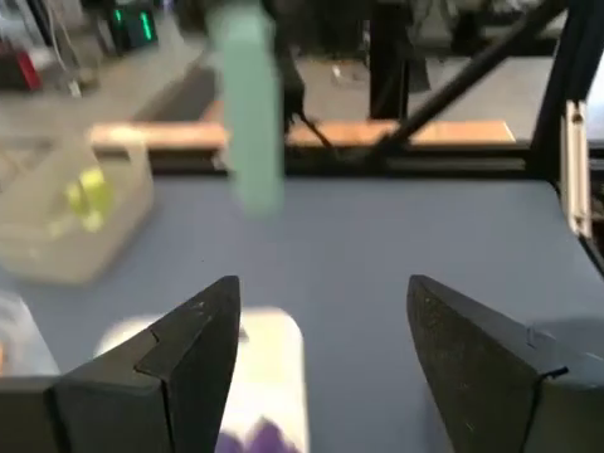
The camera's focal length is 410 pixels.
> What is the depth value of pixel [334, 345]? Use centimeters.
36.1 cm.
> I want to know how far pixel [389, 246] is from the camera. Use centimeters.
45.6 cm.
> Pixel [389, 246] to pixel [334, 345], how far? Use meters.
0.144 m.
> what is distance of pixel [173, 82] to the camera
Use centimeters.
335.3 cm.
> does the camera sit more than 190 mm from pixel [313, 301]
Yes.
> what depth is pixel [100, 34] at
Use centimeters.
401.5 cm.
